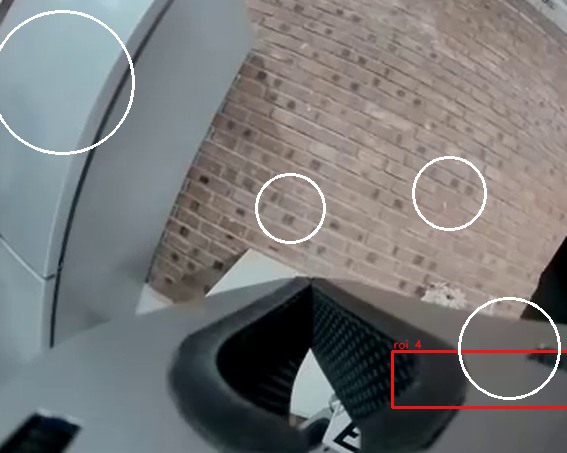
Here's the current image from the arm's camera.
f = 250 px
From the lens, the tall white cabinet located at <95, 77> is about 0.321m away.
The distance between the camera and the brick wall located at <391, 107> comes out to 0.831m.
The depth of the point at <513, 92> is 0.755m.
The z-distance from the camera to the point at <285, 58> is 0.824m.
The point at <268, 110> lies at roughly 0.875m from the camera.
